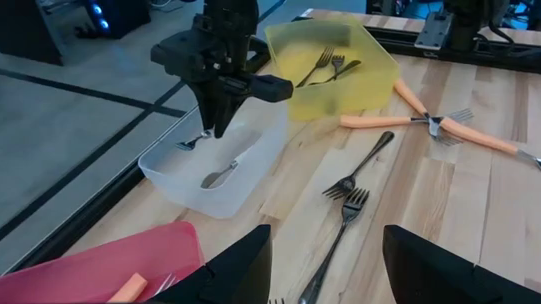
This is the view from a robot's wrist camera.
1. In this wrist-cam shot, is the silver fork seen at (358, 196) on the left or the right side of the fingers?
Right.
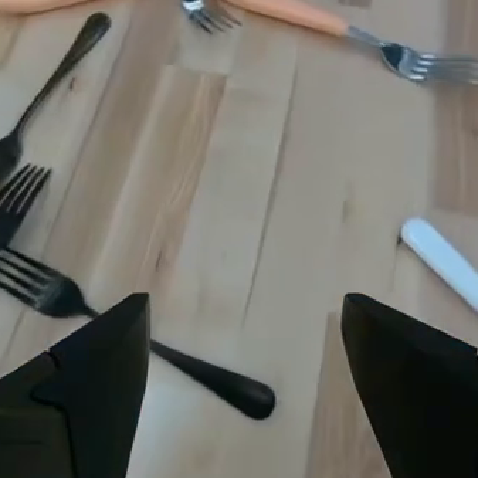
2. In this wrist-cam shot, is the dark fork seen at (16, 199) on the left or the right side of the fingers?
Left.
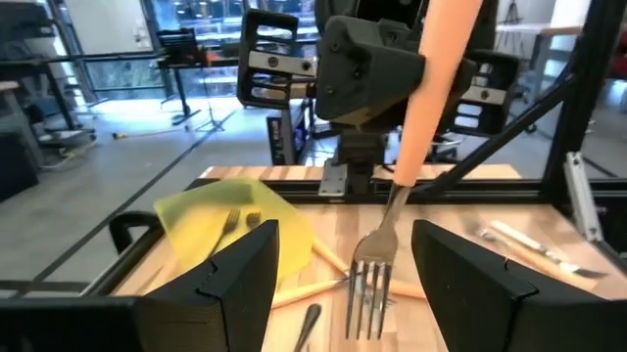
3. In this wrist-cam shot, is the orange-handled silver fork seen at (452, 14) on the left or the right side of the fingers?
Right.
